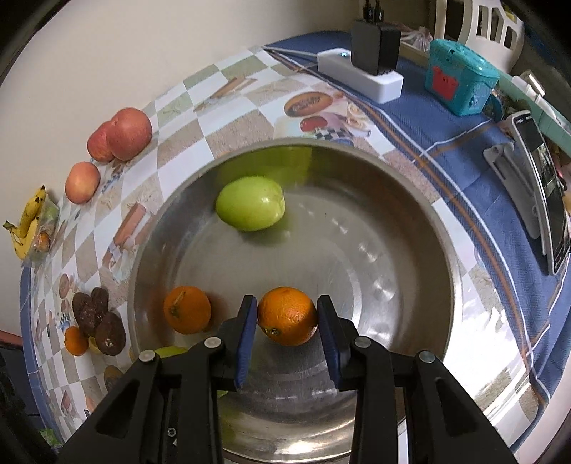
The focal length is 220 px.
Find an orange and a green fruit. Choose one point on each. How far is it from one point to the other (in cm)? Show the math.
Orange: pixel (186, 308), depth: about 13.1 cm
Green fruit: pixel (250, 203), depth: about 14.2 cm
Offset in the image plane: about 8.1 cm
Depth offset = 14.2 - 13.1 = 1.1 cm
Straight-line distance = sqrt(offset in the image plane^2 + depth offset^2) = sqrt(8.1^2 + 1.1^2) = 8.2 cm
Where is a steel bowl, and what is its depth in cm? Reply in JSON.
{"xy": [410, 257], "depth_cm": 12.9}
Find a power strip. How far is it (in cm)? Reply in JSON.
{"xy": [360, 72], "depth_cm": 17.6}
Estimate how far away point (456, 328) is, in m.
0.090
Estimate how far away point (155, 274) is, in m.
0.156
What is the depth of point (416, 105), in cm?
17.8
